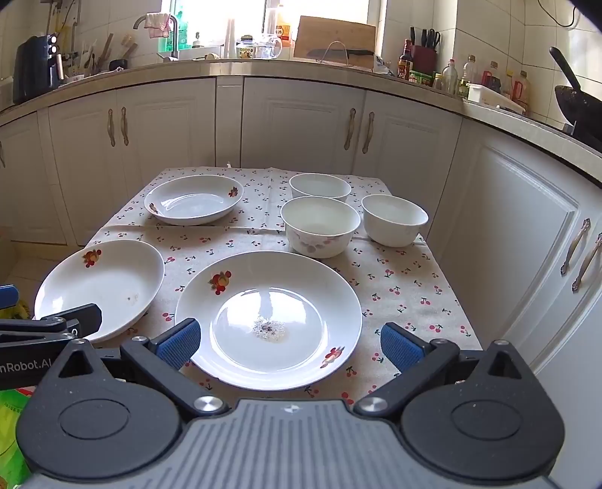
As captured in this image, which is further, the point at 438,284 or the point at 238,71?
the point at 238,71

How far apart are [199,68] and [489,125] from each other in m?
0.890

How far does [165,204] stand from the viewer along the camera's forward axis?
479 millimetres

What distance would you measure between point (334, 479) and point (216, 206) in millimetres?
493

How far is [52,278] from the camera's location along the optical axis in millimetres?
267

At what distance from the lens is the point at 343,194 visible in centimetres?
48.9

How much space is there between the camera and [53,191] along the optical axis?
35.10 inches

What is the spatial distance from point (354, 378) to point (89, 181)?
1.169 m

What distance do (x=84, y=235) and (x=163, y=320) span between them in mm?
1137

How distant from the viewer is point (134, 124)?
0.778 metres

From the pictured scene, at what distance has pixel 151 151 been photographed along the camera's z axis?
846mm

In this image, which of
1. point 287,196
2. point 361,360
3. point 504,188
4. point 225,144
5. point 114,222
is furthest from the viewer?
point 225,144

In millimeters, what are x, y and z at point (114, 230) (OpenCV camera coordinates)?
(-304, -48, 413)

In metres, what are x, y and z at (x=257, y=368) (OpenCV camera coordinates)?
(-0.031, 0.100, 0.239)

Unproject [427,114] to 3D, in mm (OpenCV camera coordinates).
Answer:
(457, -483, 770)

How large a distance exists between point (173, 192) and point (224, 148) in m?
0.424

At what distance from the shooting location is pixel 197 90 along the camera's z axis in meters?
0.732

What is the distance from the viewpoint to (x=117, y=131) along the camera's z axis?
2.577 feet

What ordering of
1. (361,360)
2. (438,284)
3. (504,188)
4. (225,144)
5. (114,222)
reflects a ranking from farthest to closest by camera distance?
(225,144), (504,188), (114,222), (438,284), (361,360)

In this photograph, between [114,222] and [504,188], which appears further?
[504,188]

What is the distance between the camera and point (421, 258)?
15.88 inches

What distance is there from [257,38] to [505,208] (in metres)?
0.910

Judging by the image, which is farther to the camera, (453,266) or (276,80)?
(453,266)
